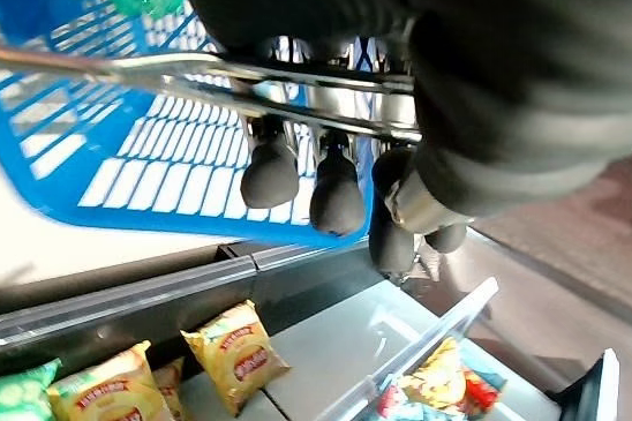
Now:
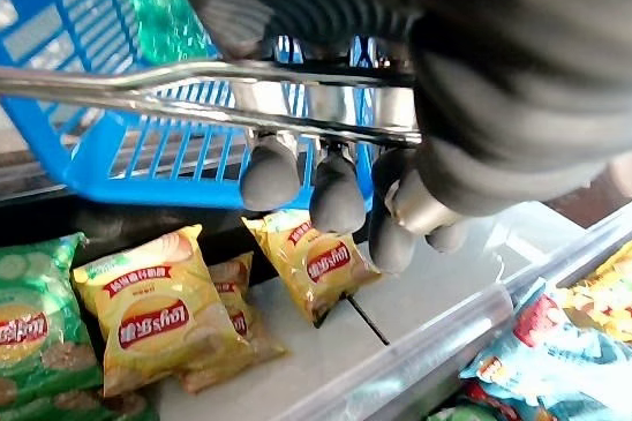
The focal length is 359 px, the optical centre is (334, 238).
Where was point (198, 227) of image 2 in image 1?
[147, 343]
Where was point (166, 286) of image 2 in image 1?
[124, 397]
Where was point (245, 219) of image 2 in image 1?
[183, 332]
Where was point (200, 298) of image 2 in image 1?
[151, 404]
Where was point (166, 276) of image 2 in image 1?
[124, 389]
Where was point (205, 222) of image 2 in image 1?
[153, 337]
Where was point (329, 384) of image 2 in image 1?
out of view
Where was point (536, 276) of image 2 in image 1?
[388, 372]
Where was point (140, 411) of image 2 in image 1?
out of view
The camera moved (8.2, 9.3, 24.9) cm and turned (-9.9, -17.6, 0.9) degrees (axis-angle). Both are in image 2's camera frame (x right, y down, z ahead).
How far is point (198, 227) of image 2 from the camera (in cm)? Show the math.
Match in image 1: (147, 343)
Lens distortion: small
Without the rotation = (147, 343) rotated by (9.9, 17.6, -0.9) degrees = (276, 273)
Shift in x = 276 - 198 = 78 px
Pixels from centre = 276 - 334 = -58 px
Depth = (focal length × move right - pixels from centre × move ahead) / shift = (359 × 8.2 - (-58) × 24.9) / 78 = (2943.8 - (-1444.2)) / 78 = 4388 / 78 = 56.3 cm
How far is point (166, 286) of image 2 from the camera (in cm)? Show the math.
Match in image 1: (124, 397)
Lens distortion: small
Without the rotation = (124, 397) rotated by (9.9, 17.6, -0.9) degrees = (262, 316)
Shift in x = 262 - 166 = 96 px
Pixels from centre = 262 - 334 = -72 px
Depth = (focal length × move right - pixels from centre × move ahead) / shift = (359 × 8.2 - (-72) × 24.9) / 96 = (2943.8 - (-1792.8)) / 96 = 4736.6 / 96 = 49.3 cm
